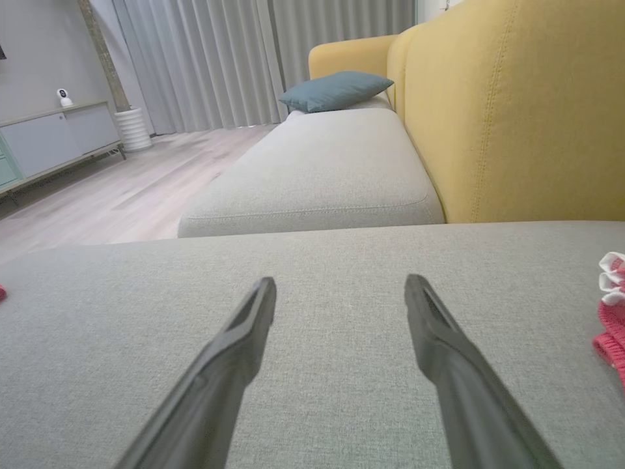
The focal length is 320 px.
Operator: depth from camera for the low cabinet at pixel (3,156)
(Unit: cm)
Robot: 206.2 centimeters
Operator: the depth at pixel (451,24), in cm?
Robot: 66.8 centimeters
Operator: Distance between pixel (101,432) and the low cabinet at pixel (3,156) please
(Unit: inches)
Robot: 102.9 inches
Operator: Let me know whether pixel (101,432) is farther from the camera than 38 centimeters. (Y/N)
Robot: N
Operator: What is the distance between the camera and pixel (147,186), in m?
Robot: 2.183 meters
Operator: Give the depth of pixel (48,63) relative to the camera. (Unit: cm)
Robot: 276.0 centimeters
